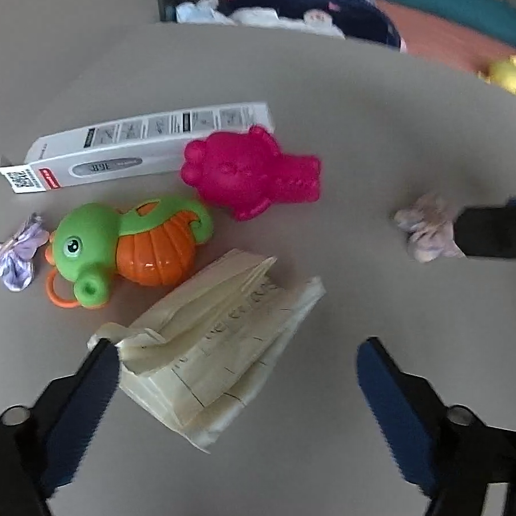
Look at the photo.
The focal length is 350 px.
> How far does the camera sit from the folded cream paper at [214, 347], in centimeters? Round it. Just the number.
12
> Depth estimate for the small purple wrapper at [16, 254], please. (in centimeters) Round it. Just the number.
15
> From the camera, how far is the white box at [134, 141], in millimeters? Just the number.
177
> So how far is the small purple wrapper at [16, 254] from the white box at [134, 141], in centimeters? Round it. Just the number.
9
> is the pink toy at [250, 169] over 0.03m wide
yep
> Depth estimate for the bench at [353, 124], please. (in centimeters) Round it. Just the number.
23
